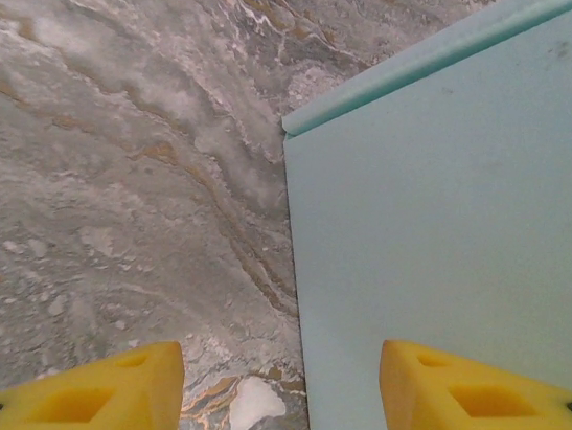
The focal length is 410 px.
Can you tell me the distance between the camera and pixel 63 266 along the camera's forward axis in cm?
11.5

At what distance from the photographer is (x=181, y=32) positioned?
0.140 meters

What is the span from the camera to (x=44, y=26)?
0.386 feet

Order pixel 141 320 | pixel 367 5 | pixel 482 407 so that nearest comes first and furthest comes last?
pixel 482 407 → pixel 141 320 → pixel 367 5

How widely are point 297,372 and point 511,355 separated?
0.080 meters

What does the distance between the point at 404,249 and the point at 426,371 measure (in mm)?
45

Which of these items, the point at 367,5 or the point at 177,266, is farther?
the point at 367,5

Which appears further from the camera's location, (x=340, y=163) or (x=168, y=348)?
(x=340, y=163)

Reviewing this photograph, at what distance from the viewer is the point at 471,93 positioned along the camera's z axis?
0.325 feet

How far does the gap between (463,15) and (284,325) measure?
0.198 meters

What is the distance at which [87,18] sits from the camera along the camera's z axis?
0.408ft

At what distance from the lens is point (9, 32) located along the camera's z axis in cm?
11.3

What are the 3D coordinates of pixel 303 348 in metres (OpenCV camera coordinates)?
(0.006, 0.049, 0.151)

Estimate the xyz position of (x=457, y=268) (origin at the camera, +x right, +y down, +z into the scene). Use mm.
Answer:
(42, 13, 102)

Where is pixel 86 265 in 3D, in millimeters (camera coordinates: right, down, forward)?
(-58, 15, 118)

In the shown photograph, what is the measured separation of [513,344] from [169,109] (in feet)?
0.387

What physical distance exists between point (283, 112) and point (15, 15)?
9.1cm

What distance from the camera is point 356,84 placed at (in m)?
0.127

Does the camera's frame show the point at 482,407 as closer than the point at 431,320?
Yes

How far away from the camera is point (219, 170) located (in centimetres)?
14.3

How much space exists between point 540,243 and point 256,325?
3.61 inches

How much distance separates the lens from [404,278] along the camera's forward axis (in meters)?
0.114

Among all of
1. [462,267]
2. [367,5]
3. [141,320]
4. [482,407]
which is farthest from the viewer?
[367,5]
